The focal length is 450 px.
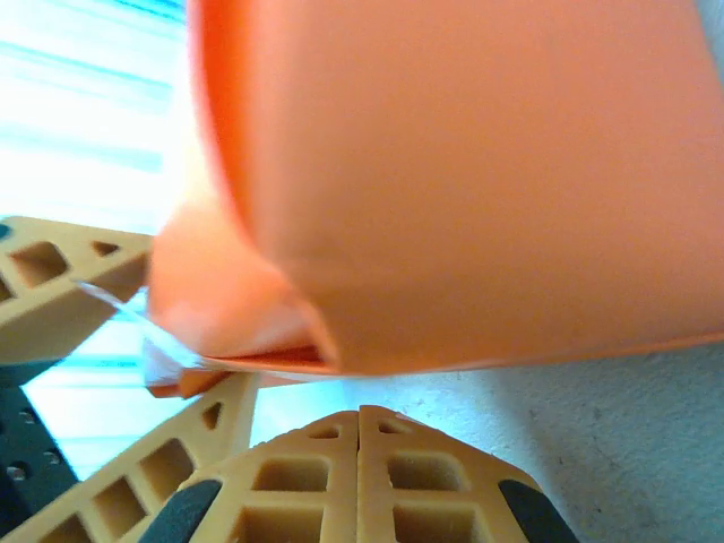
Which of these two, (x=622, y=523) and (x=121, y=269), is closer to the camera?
(x=622, y=523)

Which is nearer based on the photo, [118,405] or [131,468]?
[131,468]

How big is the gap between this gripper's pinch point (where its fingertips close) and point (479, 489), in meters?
0.036

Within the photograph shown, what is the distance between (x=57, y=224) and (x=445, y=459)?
110mm

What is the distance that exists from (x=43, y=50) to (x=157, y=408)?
1.710ft

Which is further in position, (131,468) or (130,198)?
(130,198)

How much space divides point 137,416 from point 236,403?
0.636 meters

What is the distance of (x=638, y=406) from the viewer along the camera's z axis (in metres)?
0.073

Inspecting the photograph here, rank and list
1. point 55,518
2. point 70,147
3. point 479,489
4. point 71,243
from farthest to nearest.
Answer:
point 70,147 → point 71,243 → point 55,518 → point 479,489

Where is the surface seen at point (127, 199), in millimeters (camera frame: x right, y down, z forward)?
(-335, -100, 639)

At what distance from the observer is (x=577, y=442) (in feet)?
0.269

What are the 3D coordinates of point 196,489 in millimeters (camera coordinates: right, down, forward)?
(-23, 31, 62)

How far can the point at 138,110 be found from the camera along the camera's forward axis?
0.644 metres

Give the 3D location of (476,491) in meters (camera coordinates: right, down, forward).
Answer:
(0.016, 0.031, 0.062)

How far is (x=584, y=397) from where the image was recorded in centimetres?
8.2

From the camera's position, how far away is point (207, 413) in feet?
0.365

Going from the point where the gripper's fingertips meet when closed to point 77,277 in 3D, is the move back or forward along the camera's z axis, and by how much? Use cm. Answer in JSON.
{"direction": "forward", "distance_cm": 1.8}

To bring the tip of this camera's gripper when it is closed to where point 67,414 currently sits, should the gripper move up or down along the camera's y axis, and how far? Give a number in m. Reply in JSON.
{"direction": "down", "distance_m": 0.168}

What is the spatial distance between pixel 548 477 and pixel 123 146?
0.701m

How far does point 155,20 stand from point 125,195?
0.262 metres

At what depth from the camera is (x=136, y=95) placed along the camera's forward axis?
642mm

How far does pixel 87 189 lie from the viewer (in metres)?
0.618

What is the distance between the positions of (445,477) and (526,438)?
2.9 cm

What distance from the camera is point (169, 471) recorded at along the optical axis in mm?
107

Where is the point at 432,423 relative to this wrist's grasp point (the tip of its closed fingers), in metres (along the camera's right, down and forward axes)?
(0.019, 0.009, 0.028)

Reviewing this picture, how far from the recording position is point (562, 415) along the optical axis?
0.280 ft

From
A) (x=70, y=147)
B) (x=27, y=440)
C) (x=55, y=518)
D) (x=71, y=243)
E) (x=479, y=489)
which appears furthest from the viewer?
(x=70, y=147)
